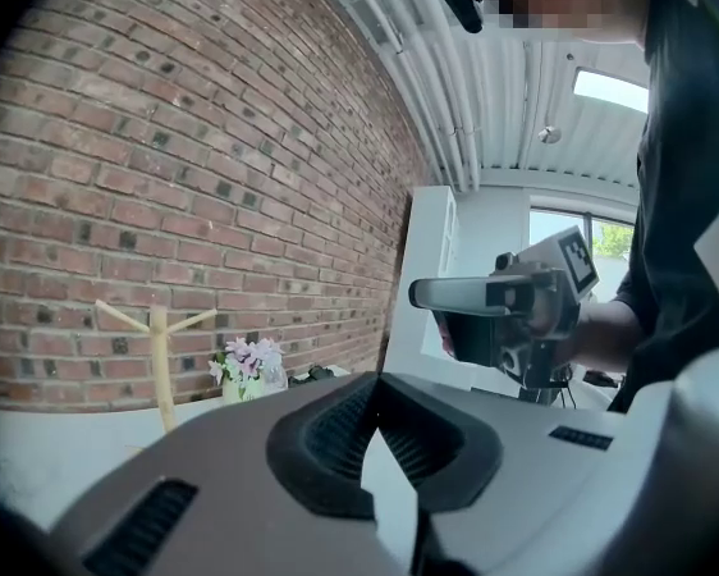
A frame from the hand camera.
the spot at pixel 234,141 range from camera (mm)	407
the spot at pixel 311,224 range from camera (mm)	699
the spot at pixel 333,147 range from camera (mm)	694
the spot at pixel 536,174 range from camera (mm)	1669
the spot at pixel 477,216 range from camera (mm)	2118
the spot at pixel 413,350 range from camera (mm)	1227
